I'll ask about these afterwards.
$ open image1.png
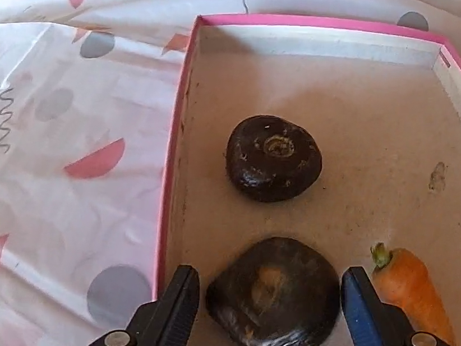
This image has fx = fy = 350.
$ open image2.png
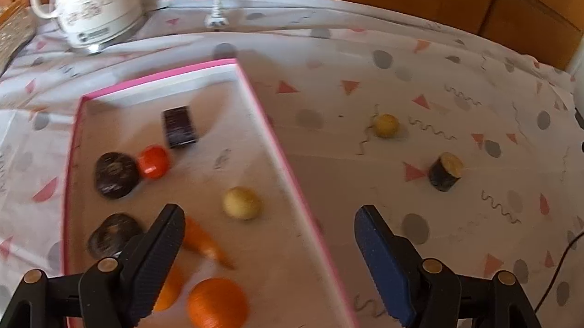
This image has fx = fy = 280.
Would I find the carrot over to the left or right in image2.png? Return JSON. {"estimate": "left"}
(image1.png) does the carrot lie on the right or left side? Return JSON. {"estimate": "right"}
